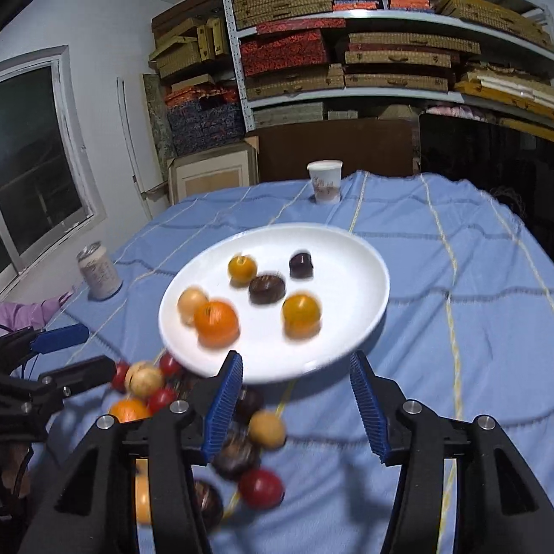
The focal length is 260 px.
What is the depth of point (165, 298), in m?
0.281
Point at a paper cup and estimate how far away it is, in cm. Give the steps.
Position in the image: (324, 181)
Opposite edges: (310, 181), (341, 181)
Size in the image = 341 - 310 = 31 px
Physical size ≈ 6.3 cm
Depth = focal length × physical size / size in the image = 260 × 6.3 / 31 = 52.8 cm
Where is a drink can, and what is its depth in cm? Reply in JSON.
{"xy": [99, 271], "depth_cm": 34.6}
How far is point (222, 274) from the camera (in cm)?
34.8
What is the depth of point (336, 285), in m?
0.303
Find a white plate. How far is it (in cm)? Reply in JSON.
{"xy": [339, 264], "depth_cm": 32.7}
